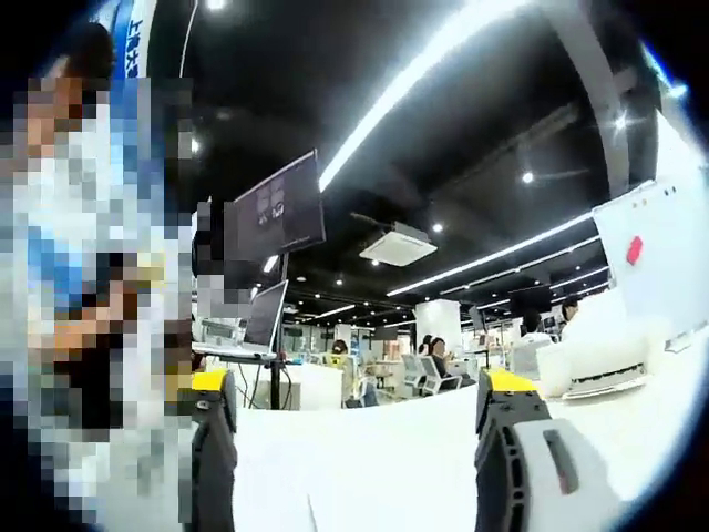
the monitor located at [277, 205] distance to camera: 84 cm.
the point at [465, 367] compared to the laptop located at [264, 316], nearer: The laptop located at [264, 316].
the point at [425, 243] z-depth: 341 cm.
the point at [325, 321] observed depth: 555 cm.
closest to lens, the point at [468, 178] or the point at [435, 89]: The point at [435, 89].
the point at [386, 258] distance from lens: 392 cm.
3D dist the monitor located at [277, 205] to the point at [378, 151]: 189 cm.
